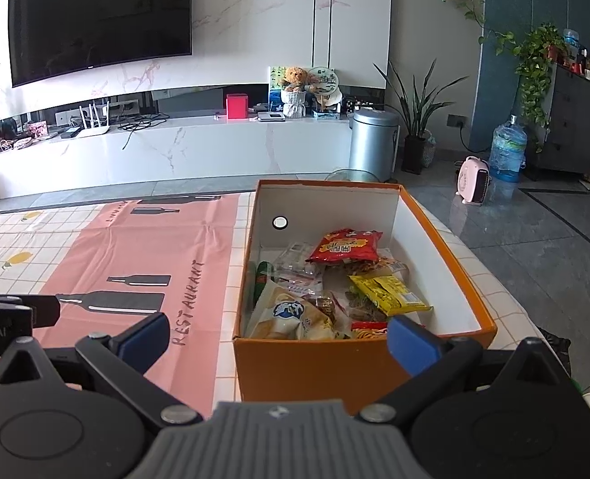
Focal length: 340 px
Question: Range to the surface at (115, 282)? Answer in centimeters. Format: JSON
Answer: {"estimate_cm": 43.6}

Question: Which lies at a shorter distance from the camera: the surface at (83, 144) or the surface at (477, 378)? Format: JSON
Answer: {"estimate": "surface at (477, 378)"}

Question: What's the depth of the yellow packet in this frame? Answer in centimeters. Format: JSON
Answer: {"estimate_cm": 36.1}

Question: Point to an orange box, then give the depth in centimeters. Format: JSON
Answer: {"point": [330, 366], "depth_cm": 24.2}

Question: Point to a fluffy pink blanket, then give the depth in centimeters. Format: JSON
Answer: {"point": null, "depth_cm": null}

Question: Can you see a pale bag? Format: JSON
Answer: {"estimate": true}

